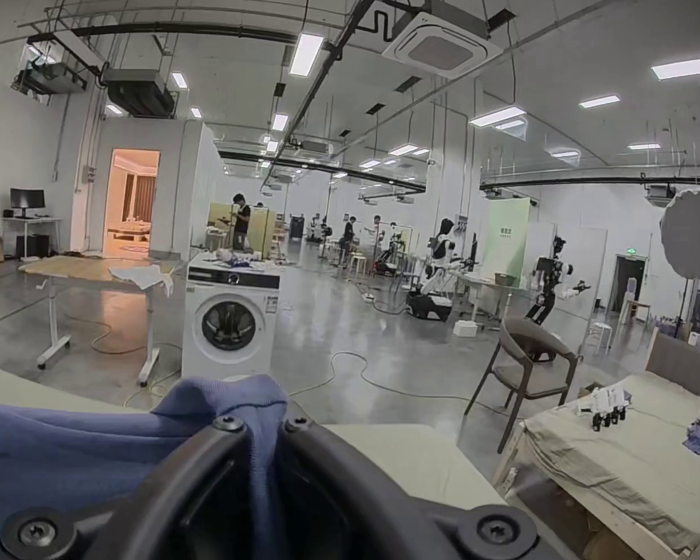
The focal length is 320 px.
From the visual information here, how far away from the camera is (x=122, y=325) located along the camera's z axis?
2.540 metres

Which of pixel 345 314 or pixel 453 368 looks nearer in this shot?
pixel 453 368

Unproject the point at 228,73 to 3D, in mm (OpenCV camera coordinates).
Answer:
(-3071, -5701, 7089)

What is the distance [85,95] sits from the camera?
4.085 meters

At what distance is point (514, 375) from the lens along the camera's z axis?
2018mm

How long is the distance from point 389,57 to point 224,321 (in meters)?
3.452

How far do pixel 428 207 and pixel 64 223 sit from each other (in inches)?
314.77

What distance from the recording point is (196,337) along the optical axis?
6.102 ft

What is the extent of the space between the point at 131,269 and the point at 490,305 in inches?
227.97

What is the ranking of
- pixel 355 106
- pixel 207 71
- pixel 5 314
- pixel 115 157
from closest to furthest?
pixel 5 314 → pixel 115 157 → pixel 207 71 → pixel 355 106

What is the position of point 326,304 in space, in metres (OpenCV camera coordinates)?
(-0.365, 0.385, 4.963)

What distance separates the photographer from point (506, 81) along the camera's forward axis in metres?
6.357

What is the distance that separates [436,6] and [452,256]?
3518 mm

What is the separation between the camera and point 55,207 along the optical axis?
14.111 ft

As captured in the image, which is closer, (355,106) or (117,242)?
(117,242)

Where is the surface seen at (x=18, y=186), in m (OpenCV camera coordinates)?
(-5.845, -1.679, 3.380)

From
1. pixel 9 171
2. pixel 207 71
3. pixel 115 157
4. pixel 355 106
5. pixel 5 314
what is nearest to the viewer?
pixel 5 314

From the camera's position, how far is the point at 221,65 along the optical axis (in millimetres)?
6678

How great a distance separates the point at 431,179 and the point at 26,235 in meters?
8.520

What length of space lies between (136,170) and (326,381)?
20.841 ft

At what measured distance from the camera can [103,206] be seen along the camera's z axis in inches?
208.38

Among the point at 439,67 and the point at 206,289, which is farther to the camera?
the point at 439,67

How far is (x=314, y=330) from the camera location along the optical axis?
3698 mm
